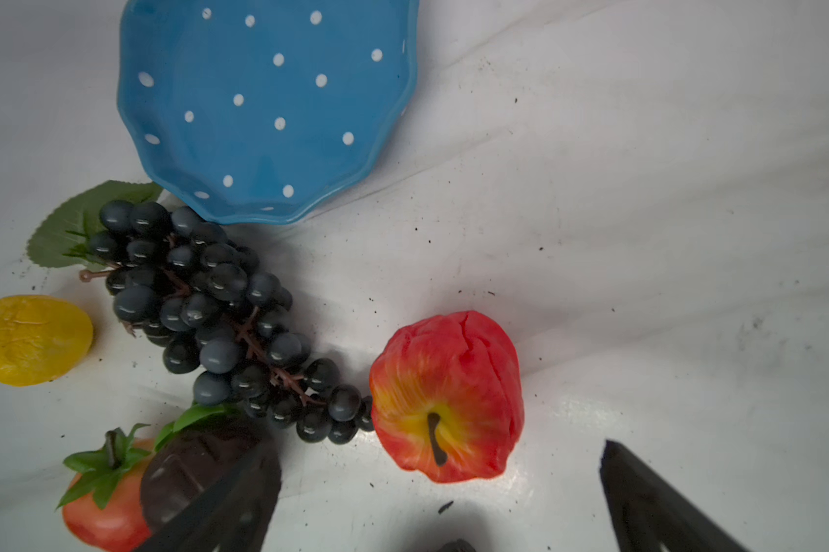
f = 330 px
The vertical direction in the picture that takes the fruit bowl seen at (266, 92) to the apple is down.
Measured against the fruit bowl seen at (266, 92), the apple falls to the right in the image.
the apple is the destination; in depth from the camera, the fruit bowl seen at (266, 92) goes closer
